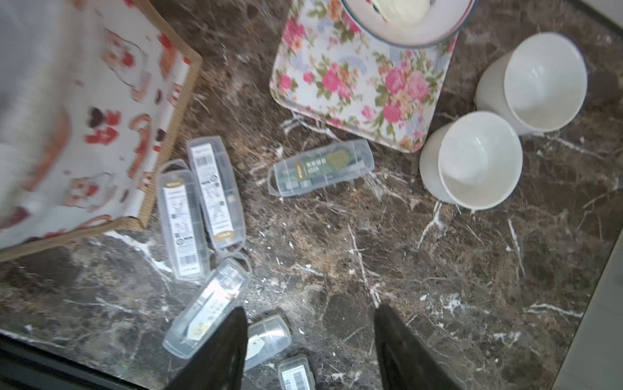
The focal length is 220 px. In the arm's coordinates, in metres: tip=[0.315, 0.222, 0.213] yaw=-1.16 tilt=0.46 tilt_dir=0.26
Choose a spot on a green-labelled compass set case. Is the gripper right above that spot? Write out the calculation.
Green-labelled compass set case: pixel (322, 166)
Spot straight below the gripper: (299, 232)
Error right in the picture ≈ 0.027 m
Error up in the picture ≈ 0.081 m
Picture right, in the arm's axes = (cos(yaw), sin(yaw)) = (cos(-1.16), sin(-1.16)) = (0.399, -0.917)
Picture up, in the arm's axes = (-sin(yaw), cos(yaw)) = (0.917, 0.399)
Move = error right · picture right + error up · picture up = 0.027 · (0.399, -0.917) + 0.081 · (0.917, 0.399) = (0.085, 0.008) m
Goal = tip + move = (0.315, 0.222) + (0.085, 0.008) = (0.400, 0.230) m
Length of the move = √(0.085² + 0.008²) = 0.085 m
Lined up (within 0.02 m)? 0.085 ≥ 0.02, so no
